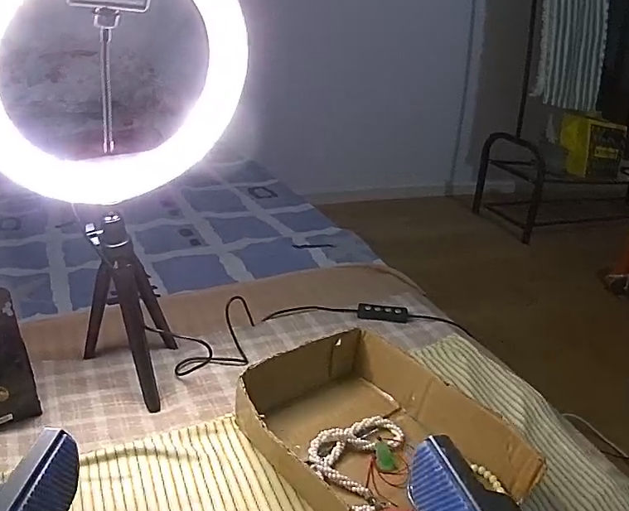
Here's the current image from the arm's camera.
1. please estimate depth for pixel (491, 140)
Maybe 203.8 cm.
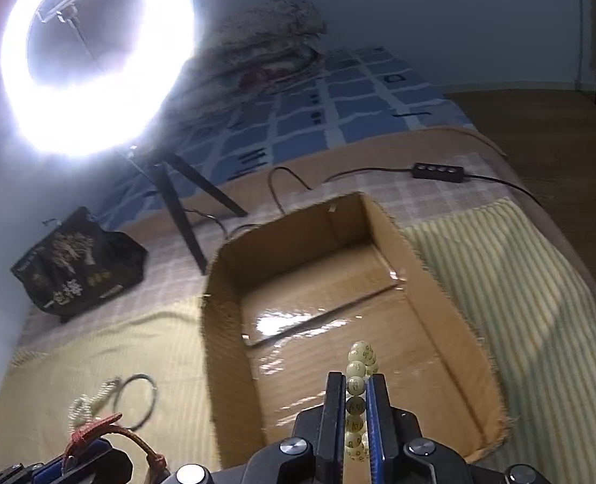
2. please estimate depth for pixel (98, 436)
Maybe 12.0 cm.
